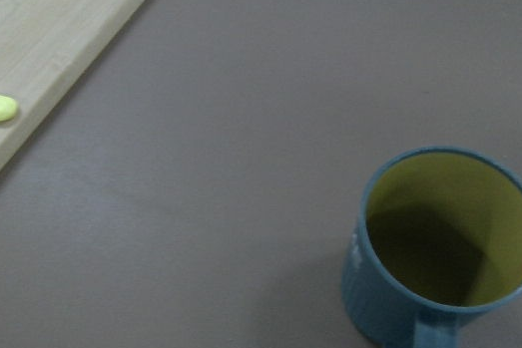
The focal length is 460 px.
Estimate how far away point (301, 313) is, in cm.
28.9
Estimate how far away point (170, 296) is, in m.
0.296
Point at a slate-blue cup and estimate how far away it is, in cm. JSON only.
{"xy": [448, 241], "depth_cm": 28.6}
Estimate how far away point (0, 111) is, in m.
0.341
